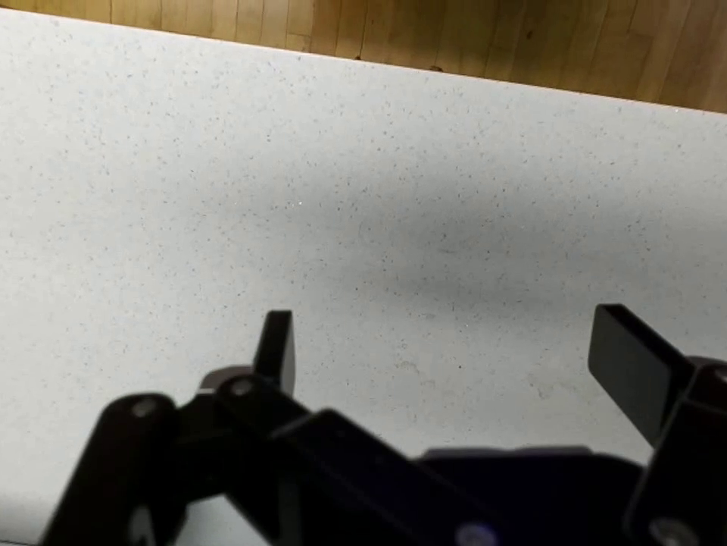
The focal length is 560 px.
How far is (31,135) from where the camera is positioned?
514 mm

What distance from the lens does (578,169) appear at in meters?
0.520

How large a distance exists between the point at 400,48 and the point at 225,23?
1.559ft

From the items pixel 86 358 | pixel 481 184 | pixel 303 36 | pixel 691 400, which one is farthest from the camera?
pixel 303 36

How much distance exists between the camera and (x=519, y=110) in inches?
19.76

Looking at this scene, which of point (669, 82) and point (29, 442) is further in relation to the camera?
point (669, 82)

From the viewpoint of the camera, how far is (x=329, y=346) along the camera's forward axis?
23.06 inches

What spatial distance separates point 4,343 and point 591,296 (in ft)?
2.049

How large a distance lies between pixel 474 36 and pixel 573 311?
115.4 centimetres

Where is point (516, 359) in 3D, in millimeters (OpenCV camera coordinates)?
(159, 91, 590)

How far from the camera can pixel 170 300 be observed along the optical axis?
0.569 metres

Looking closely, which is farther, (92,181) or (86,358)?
(86,358)

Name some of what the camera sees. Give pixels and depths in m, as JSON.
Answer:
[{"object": "table", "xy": [113, 227], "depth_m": 0.541}]

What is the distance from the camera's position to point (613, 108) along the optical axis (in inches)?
19.78

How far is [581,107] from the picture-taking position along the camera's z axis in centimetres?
50.2

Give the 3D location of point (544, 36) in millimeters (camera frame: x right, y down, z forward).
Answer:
(481, -631, 1513)

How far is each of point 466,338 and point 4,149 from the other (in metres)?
0.492

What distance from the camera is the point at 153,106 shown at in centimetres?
50.1
